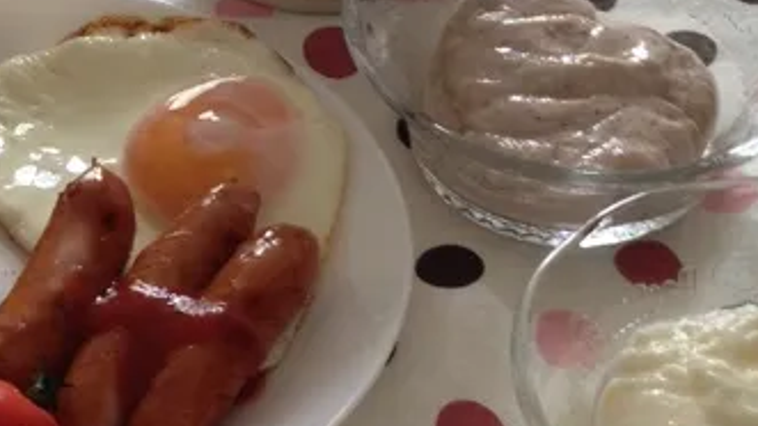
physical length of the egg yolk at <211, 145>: 4 cm
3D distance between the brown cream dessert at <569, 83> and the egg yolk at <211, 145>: 9 cm
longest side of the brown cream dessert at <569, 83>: 7 cm
